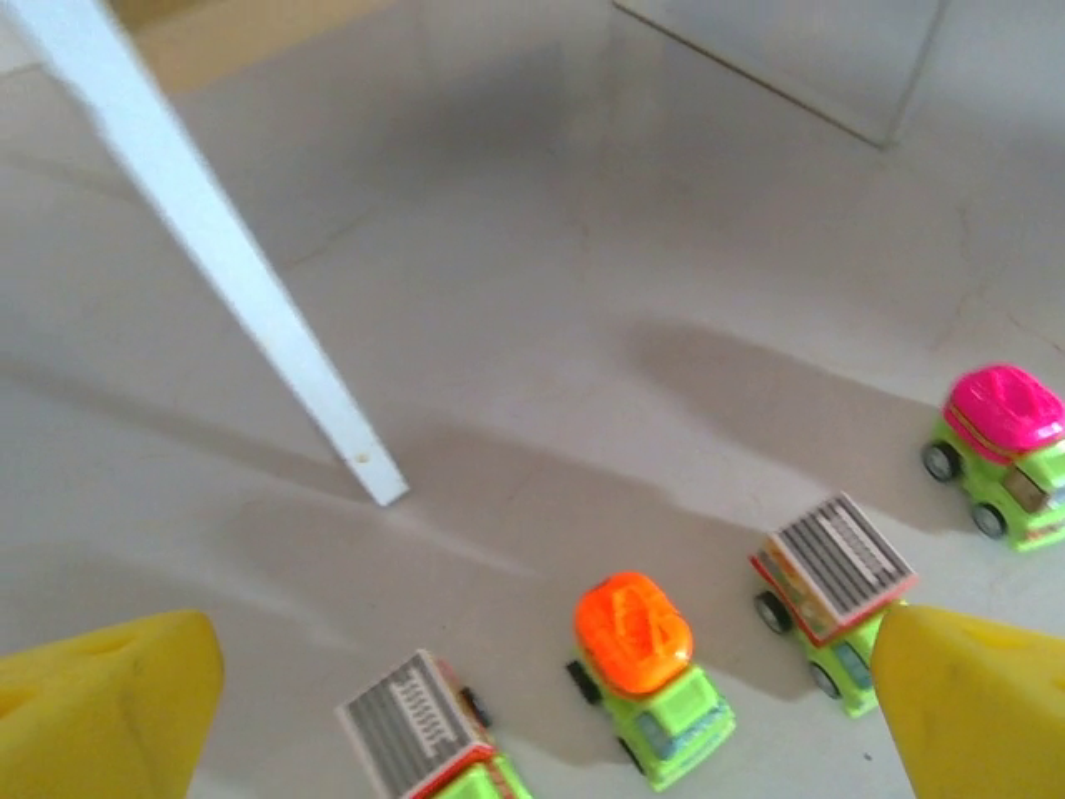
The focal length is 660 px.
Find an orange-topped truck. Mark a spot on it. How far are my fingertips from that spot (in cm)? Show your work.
Where the fingertips would meet: at (544, 642), depth ≈ 9.4 cm
Orange-topped truck: at (634, 669), depth ≈ 16.3 cm
Ahead = object depth - fingertip depth = 16.3 - 9.4 = 6.9 cm
Right of the fingertips ≈ 2.4 cm
Down from the fingertips ≈ 3.3 cm
Total distance = √(ahead² + right² + down²) = √(6.9² + 2.4² + 3.3²) = 8.0 cm
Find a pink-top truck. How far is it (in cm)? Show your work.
Location: (995, 441)
Edge pixels: (993, 365), (993, 536)
Size in the image = 536 - 365 = 171 px
Physical size ≈ 5.4 cm
Distance from the camera = focal length · physical size / size in the image = 660 · 5.4 / 171 = 20.8 cm
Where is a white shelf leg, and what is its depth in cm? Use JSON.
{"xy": [84, 45], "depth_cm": 10.0}
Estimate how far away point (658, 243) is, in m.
0.291
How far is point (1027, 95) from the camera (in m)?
0.319
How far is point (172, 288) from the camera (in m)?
0.308
